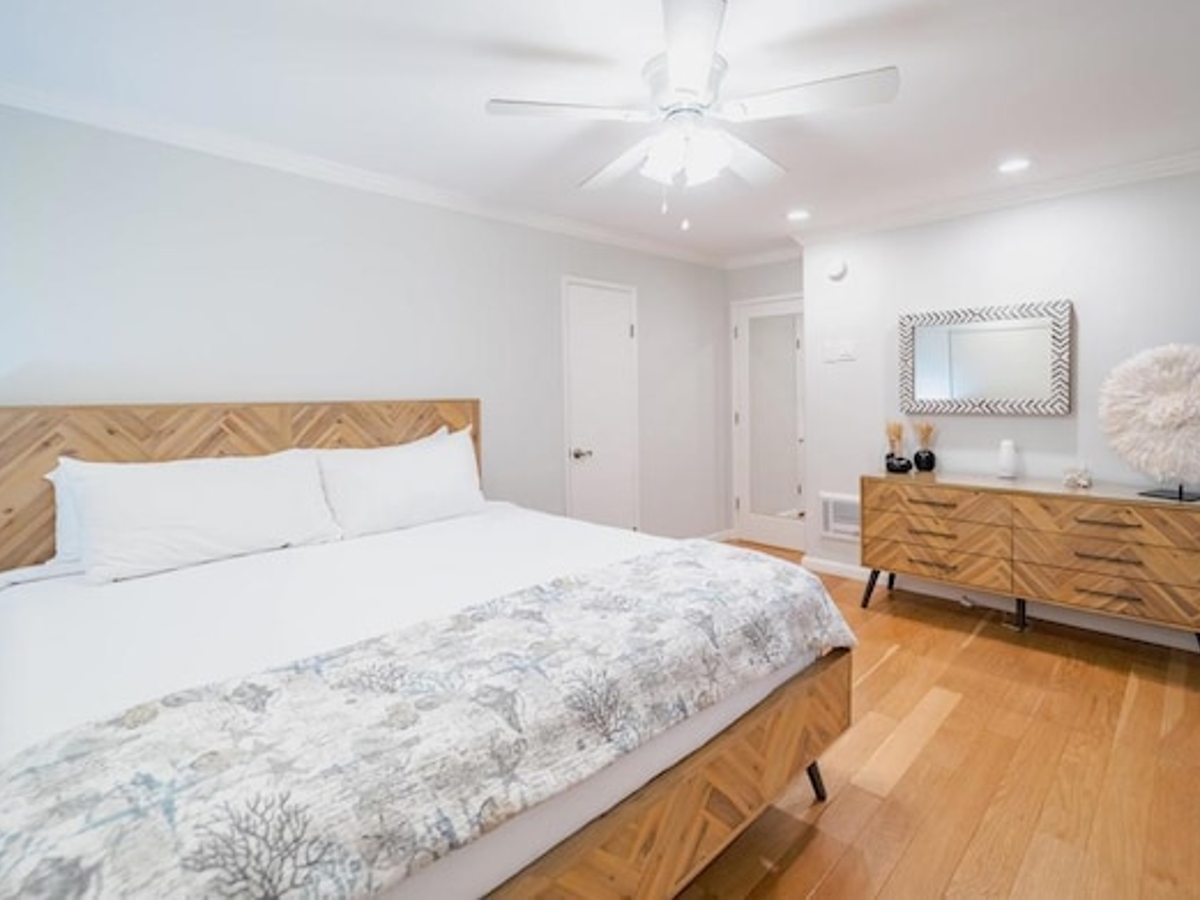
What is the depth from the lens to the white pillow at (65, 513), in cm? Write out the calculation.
Opposite edges: (60, 463), (68, 565)
Actual size across the view ~ 35.9 cm
Apparent size = sqrt((68 - 60)**2 + (565 - 463)**2) = 102 px
Focal length ~ 610 px
Depth = focal length * actual size / apparent size = 610 * 35.9 / 102 = 214.7 cm
